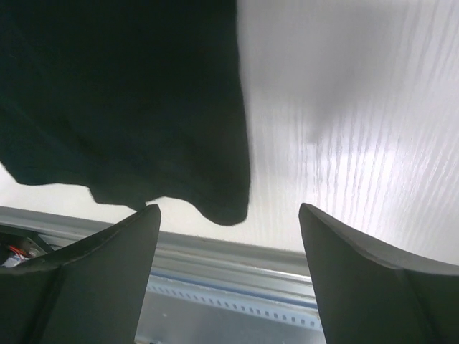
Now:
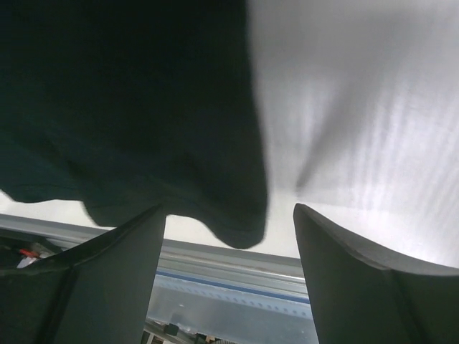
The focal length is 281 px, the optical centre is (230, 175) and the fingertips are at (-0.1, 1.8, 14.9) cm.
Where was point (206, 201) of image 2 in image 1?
[197, 178]
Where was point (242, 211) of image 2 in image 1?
[228, 187]
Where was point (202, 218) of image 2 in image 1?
[191, 200]
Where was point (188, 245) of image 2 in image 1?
[177, 238]
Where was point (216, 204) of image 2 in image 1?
[206, 180]
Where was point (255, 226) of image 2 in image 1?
[240, 202]
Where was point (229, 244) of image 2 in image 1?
[216, 223]
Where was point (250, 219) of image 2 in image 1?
[235, 196]
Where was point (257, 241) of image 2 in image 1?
[240, 219]
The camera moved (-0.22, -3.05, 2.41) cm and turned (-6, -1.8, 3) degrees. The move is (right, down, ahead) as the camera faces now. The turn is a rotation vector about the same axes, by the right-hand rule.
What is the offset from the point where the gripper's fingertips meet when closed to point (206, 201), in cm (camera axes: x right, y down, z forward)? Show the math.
Match in image 1: (197, 178)
Lens distortion: small
Corrected for the turn = (197, 178) rotated by (6, 1.8, -3) degrees = (205, 150)
Disparity in y = 150 - 201 = -51 px
Pixels from centre = 150 - 175 = -25 px
Depth = (focal length * move down - pixels from centre * move ahead) / disparity = (281 * (-3.05) - (-25) * 2.41) / (-51) = (-857.05 - (-60.25)) / (-51) = -796.8 / (-51) = 15.6 cm
Right of the camera = (x - centre x) * depth / focal length = (206 - 230) * 15.6 / 281 = -1.3 cm
Down from the camera = (y - centre y) * depth / focal length = (201 - 175) * 15.6 / 281 = 1.4 cm
From the fingertips = (right, down, depth) - fingertips = (-1.3, 1.4, 15.6) - (-0.1, 1.8, 14.9) = (-1.2, -0.4, 0.7) cm
Between the fingers? maybe
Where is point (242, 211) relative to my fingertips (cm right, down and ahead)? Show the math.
Match in image 1: (228, 187)
Lens distortion: small
Corrected for the turn = (228, 187) rotated by (6, 1.8, -3) degrees = (237, 157)
Disparity in y = 157 - 211 = -54 px
Pixels from centre = 157 - 175 = -18 px
Depth = (focal length * move down - pixels from centre * move ahead) / disparity = (281 * (-3.05) - (-18) * 2.41) / (-54) = (-857.05 - (-43.38)) / (-54) = -813.67 / (-54) = 15.1 cm
Right of the camera = (x - centre x) * depth / focal length = (242 - 230) * 15.1 / 281 = 0.6 cm
Down from the camera = (y - centre y) * depth / focal length = (211 - 175) * 15.1 / 281 = 1.9 cm
From the fingertips = (right, down, depth) - fingertips = (0.6, 1.9, 15.1) - (-0.1, 1.8, 14.9) = (0.7, 0.1, 0.2) cm
Between the fingers? yes
